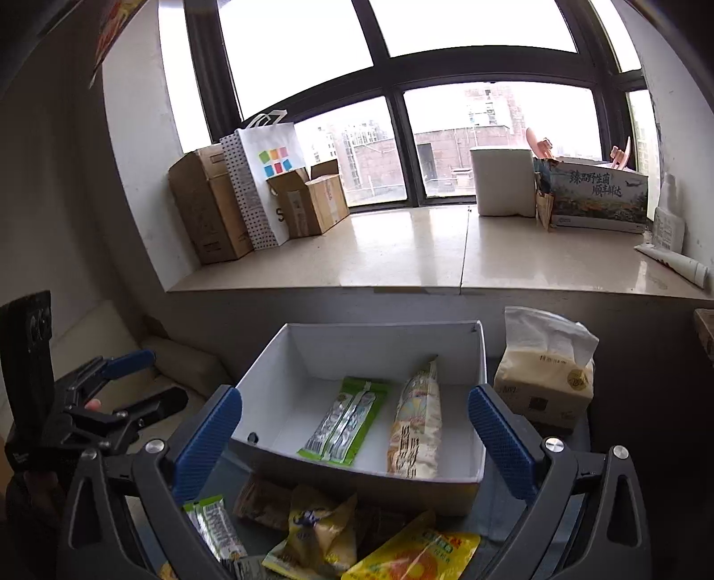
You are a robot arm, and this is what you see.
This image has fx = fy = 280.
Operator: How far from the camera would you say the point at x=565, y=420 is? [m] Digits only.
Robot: 0.247
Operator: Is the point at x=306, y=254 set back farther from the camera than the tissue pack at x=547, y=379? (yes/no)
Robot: Yes.
